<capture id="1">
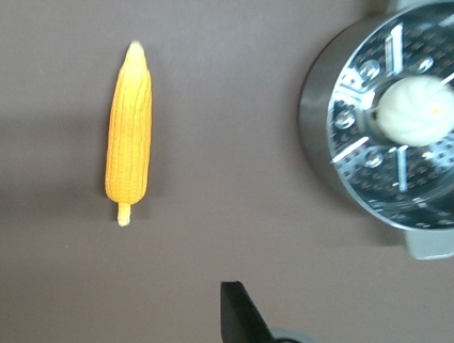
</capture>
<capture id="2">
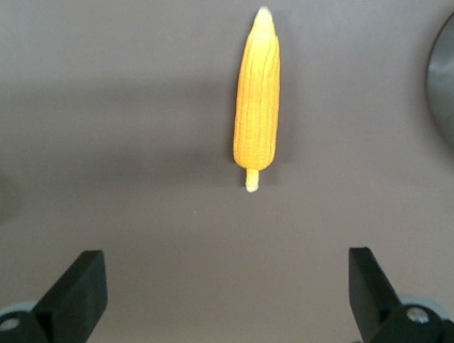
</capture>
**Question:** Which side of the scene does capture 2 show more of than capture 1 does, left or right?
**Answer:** Left.

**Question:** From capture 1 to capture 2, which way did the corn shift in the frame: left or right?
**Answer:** Right.

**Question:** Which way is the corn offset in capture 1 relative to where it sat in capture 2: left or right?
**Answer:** Left.

